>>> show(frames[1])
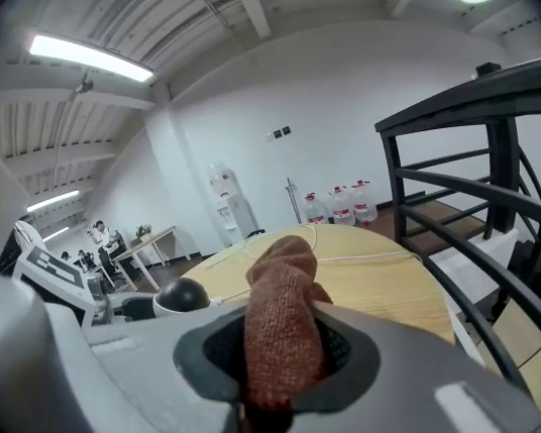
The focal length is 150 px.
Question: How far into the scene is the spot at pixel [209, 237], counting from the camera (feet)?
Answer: 7.1 feet

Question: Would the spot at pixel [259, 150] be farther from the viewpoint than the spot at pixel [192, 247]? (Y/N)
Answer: N

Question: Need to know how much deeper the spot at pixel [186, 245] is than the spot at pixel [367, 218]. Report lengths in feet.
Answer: 3.0 feet

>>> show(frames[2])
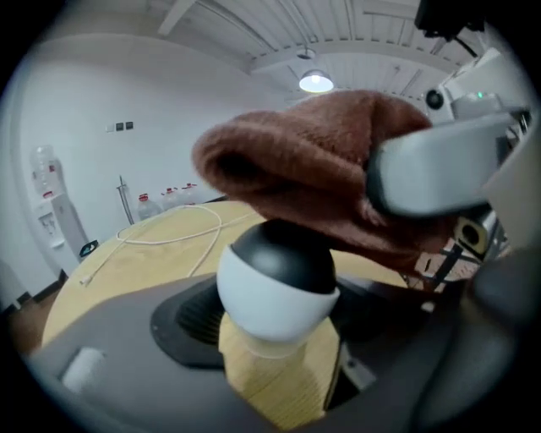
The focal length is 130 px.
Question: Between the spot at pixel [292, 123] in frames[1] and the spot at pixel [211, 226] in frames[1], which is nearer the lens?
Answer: the spot at pixel [292, 123] in frames[1]

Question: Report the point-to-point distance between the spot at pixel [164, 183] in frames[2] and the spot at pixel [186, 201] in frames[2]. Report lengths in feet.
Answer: 1.2 feet

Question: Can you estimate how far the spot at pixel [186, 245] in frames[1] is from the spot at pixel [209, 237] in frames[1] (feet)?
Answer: 2.5 feet

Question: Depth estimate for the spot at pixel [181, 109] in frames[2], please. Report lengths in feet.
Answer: 3.9 feet

